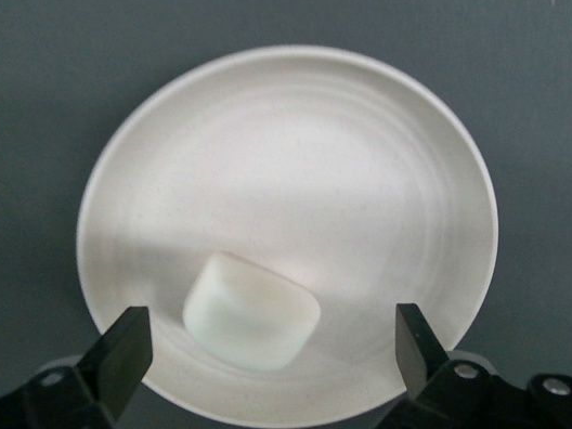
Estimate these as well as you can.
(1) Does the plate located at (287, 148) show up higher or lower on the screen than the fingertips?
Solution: Higher
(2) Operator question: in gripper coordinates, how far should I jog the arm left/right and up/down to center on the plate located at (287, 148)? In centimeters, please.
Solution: Right 0.4 cm, up 7.0 cm
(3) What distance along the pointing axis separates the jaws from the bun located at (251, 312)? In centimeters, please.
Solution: 6.2 cm
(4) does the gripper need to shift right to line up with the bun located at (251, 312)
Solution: No
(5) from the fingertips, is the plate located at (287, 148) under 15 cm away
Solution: Yes
